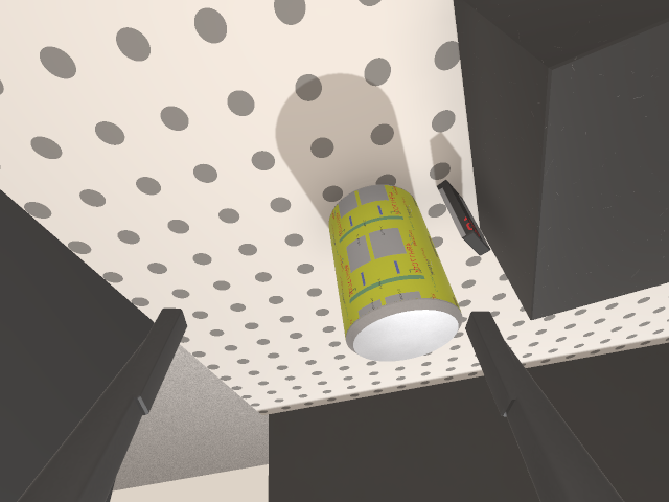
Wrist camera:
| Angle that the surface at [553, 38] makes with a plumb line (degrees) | 0 |
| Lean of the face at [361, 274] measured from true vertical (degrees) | 0 |
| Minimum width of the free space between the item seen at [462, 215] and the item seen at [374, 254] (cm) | 1.9 |
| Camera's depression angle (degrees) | 41 |
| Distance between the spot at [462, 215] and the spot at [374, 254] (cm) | 7.3 |
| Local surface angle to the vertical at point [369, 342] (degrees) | 90 |
